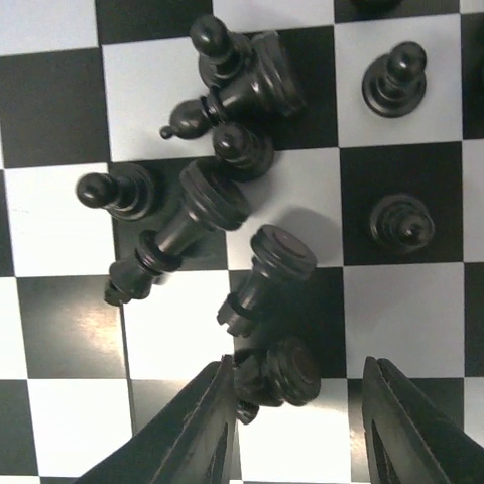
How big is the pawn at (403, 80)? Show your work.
Actual span ~ 1.5 cm
Endpoints: (363, 80), (426, 80)
Apparent span = 426 - 363 = 63 px
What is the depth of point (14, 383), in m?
0.119
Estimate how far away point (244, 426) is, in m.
0.114
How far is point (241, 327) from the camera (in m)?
0.101
